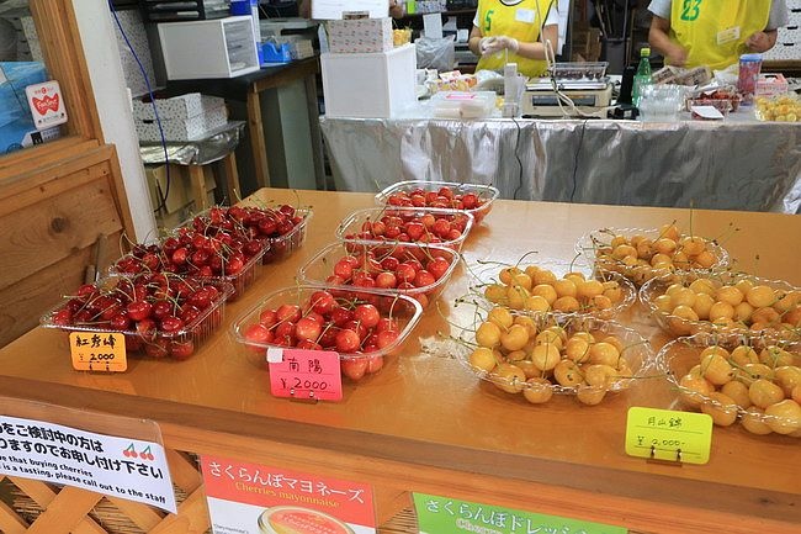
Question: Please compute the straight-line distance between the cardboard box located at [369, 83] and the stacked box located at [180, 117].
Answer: 1.9 feet

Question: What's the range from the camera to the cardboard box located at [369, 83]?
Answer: 8.7 feet

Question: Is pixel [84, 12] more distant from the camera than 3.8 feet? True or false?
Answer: true

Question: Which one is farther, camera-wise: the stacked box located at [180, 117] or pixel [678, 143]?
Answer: the stacked box located at [180, 117]

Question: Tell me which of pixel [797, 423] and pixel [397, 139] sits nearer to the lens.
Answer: pixel [797, 423]

